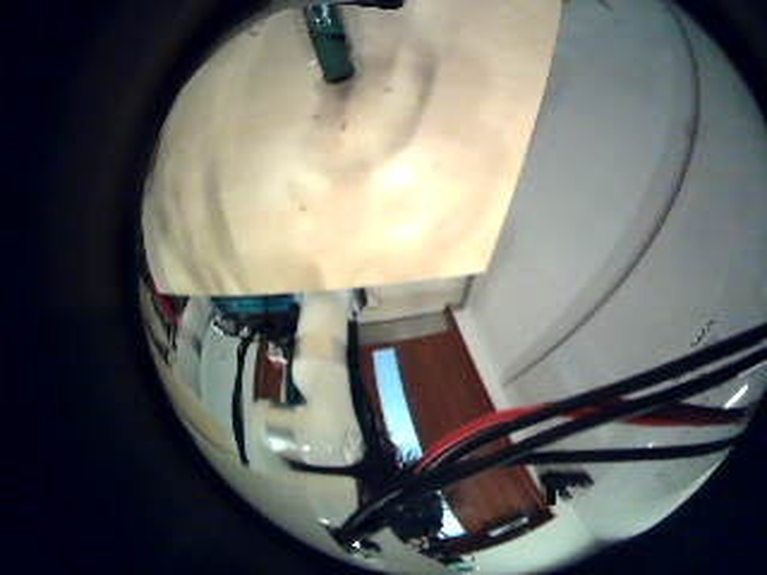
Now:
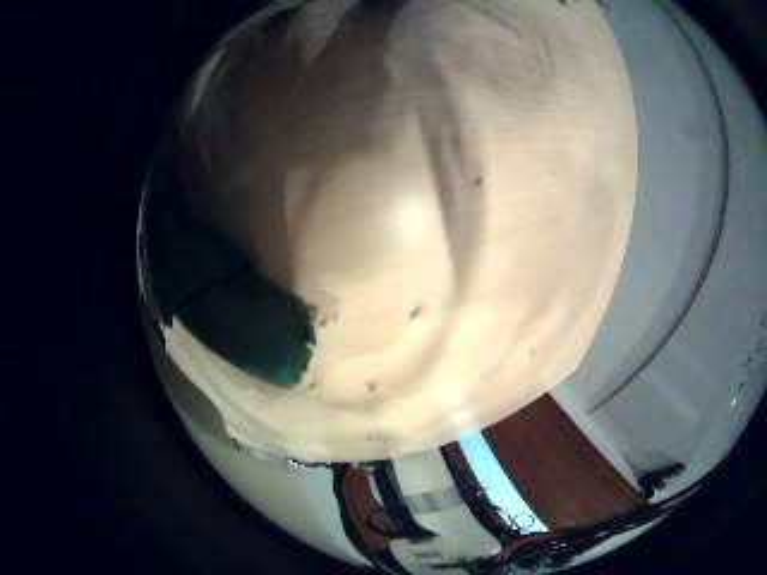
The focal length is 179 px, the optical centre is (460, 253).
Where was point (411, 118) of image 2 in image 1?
[410, 45]
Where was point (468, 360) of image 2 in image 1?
[393, 144]
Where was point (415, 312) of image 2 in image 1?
[384, 97]
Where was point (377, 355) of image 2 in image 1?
[359, 111]
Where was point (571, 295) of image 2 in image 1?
[462, 147]
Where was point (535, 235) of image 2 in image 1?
[440, 93]
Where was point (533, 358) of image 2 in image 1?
[432, 186]
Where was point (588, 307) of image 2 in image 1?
[480, 177]
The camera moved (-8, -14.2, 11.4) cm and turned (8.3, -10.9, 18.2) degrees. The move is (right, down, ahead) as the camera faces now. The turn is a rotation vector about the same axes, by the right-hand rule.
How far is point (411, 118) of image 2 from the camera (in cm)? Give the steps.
In image 1: (410, 45)
Lens distortion: too large to triangulate
Estimated depth ≈ 4.5 cm
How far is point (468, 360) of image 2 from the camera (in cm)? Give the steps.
In image 1: (393, 144)
Lens distortion: too large to triangulate
Estimated depth ≈ 10.2 cm
